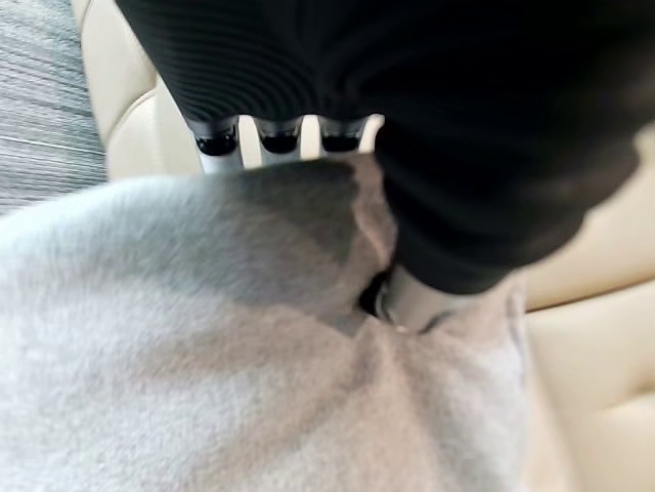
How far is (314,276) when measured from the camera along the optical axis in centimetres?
11.3

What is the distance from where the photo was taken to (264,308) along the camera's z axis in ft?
0.359

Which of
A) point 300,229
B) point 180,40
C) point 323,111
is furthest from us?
point 300,229

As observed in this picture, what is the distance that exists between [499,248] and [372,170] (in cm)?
7.4

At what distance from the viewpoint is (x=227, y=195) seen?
11.4 cm

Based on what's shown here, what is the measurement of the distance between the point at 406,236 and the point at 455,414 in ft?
0.262

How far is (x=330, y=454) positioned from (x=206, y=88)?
0.112 meters

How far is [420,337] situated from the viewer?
0.121 meters

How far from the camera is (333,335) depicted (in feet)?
0.372

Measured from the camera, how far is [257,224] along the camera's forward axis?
11.4cm

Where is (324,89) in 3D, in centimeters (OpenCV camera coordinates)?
(-0.2, -3.5, 6.5)

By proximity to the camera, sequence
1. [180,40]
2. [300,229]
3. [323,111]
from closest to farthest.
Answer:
[180,40] → [323,111] → [300,229]

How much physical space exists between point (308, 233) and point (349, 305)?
0.030 meters

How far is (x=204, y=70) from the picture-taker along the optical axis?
0.069 m

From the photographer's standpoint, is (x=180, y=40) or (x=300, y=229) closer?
(x=180, y=40)

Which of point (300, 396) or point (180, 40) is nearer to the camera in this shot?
point (180, 40)

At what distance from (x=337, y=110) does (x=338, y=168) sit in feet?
0.121

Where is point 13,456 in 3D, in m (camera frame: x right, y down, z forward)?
(-0.087, 0.052, 0.085)

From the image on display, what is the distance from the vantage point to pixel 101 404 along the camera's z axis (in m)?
0.093

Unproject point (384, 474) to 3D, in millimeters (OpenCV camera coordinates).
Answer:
(17, 72, 110)

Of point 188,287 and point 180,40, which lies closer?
point 180,40

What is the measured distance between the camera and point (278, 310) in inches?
4.35
